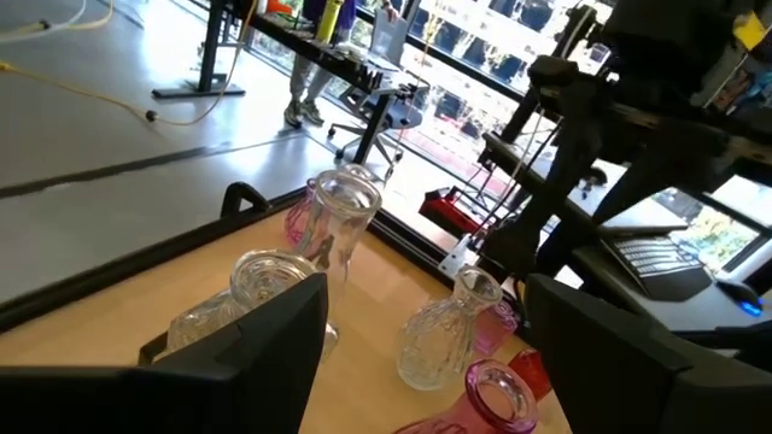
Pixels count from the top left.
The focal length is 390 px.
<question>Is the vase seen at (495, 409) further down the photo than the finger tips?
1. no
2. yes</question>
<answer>2.</answer>
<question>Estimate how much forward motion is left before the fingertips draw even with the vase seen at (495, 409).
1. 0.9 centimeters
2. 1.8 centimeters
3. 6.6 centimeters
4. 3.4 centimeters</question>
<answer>4.</answer>
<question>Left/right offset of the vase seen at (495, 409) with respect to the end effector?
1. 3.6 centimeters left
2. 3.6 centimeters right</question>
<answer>2.</answer>
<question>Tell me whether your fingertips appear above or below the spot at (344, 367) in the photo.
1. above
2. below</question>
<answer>1.</answer>
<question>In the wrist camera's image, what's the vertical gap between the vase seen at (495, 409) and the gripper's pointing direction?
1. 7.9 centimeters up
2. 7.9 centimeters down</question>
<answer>2.</answer>
